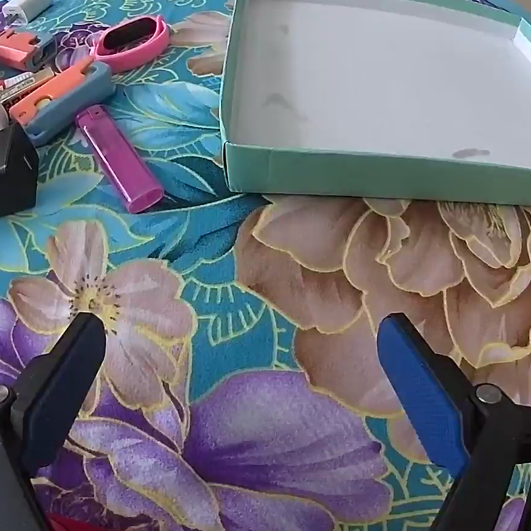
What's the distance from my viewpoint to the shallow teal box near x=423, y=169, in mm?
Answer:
150 mm.
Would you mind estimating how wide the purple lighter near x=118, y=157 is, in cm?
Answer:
1.9 cm.
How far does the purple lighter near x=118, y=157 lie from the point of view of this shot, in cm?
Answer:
18.0 cm.
